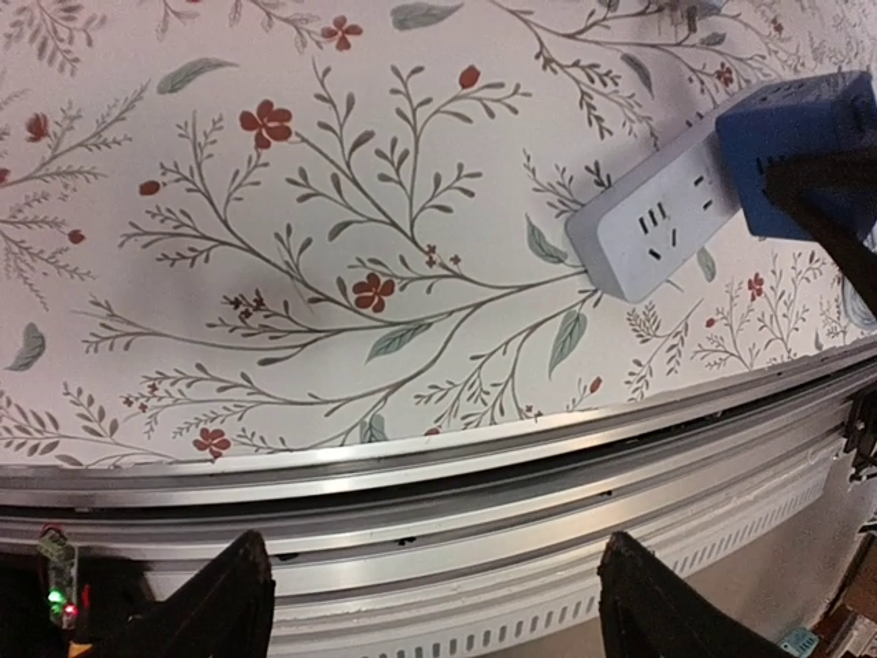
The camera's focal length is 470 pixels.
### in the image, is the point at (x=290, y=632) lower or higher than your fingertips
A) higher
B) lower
B

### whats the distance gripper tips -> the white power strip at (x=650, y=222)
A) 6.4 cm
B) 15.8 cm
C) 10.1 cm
B

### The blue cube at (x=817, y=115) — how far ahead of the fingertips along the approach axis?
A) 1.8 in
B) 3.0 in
B

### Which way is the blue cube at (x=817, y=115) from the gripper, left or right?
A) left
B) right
B

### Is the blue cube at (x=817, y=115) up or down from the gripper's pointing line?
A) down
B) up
B

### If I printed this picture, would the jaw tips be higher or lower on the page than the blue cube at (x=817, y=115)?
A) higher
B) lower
B

